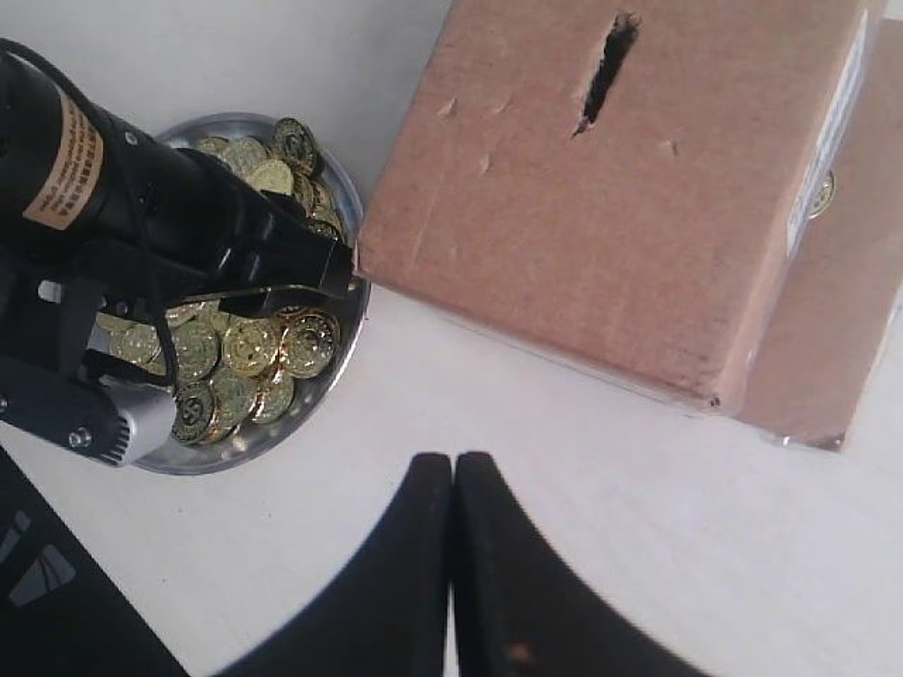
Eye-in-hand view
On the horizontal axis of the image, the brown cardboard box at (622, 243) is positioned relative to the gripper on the right.
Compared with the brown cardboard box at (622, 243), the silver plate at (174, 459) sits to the left in the photo.
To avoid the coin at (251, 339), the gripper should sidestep right.
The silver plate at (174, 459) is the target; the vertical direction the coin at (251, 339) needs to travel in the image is down.
